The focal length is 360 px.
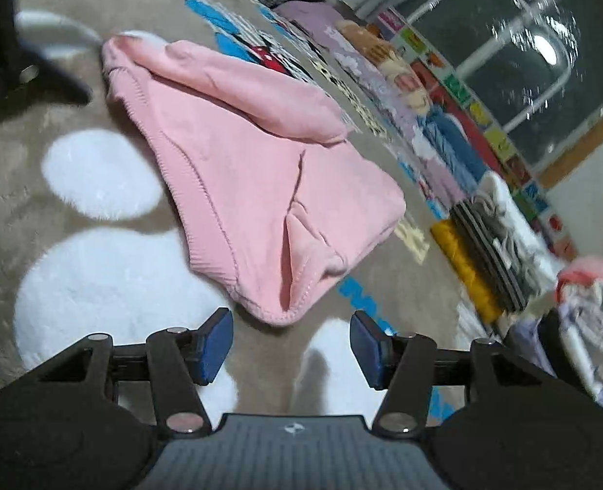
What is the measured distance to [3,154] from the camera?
0.356 ft

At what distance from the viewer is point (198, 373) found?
0.096m

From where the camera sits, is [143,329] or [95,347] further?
[143,329]

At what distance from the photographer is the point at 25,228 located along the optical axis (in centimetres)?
10.6

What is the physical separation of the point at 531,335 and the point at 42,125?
25.12 inches

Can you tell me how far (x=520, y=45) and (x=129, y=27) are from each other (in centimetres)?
197.4

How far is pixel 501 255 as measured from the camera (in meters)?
0.496

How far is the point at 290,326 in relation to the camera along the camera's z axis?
17.3 centimetres

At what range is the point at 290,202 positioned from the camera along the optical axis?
0.773ft

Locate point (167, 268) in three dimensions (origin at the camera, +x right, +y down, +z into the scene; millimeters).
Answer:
(-55, 10, 141)

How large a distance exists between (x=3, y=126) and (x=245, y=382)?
6.02 inches

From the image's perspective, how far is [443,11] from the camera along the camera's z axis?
153.4cm

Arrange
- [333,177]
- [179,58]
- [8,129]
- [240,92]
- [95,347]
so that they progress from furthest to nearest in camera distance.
[333,177], [240,92], [179,58], [8,129], [95,347]

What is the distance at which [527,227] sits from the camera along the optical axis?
549 mm

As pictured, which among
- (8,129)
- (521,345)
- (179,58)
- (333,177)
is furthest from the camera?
(521,345)

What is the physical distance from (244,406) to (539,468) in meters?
0.110

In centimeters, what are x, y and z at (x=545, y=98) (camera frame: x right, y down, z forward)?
(127.4, -74.0, 144.7)

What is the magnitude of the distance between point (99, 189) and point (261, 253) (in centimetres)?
8.5

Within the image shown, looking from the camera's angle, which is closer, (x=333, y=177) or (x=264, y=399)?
(x=264, y=399)

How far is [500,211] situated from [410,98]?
1.036 metres

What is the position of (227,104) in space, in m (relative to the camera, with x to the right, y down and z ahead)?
(-0.054, -0.104, 0.250)

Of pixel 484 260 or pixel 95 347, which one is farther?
pixel 484 260

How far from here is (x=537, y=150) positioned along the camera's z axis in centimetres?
155.3
